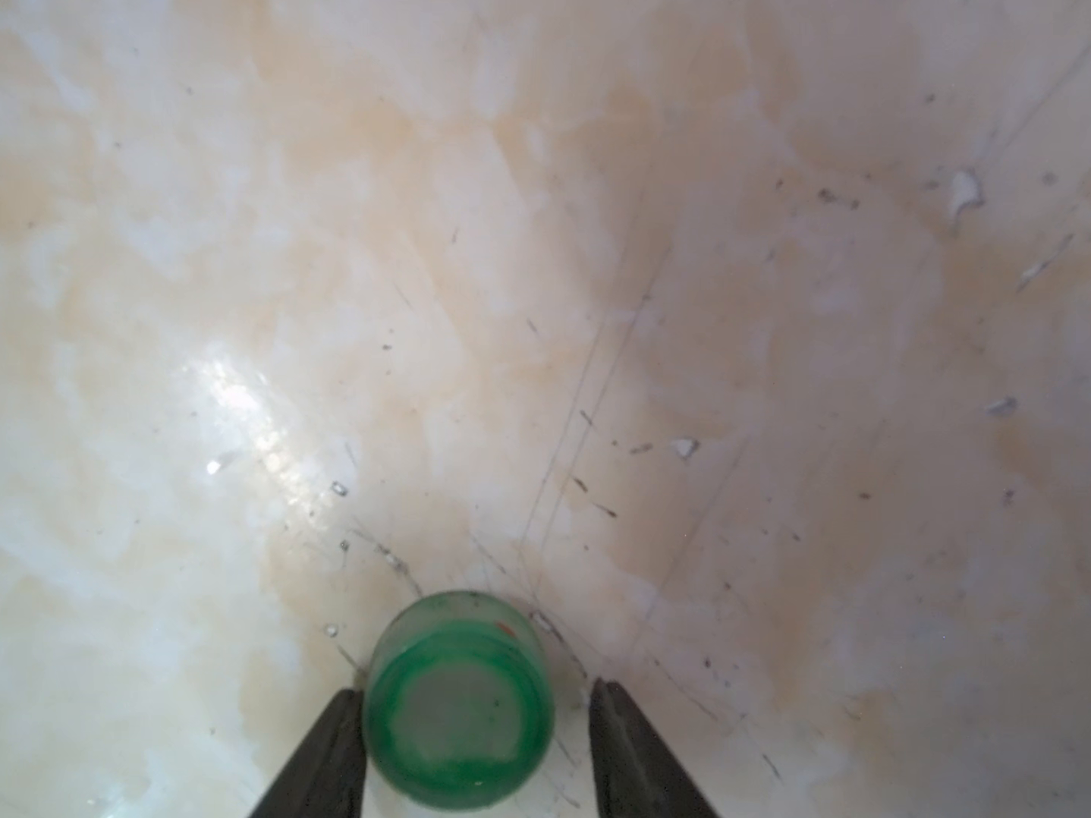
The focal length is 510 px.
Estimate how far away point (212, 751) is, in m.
0.098
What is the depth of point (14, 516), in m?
0.090
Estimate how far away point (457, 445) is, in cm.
9.2
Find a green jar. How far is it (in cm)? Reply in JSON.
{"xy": [460, 696], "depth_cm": 8.6}
